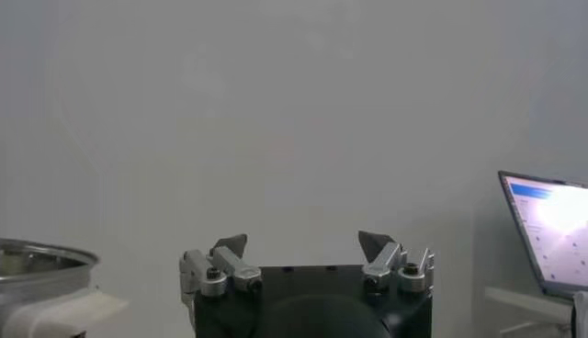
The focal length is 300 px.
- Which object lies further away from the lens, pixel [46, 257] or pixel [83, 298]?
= pixel [46, 257]
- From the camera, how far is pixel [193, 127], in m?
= 0.586
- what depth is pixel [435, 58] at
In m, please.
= 0.705
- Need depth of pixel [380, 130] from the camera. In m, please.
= 0.665
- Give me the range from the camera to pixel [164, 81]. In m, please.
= 0.575
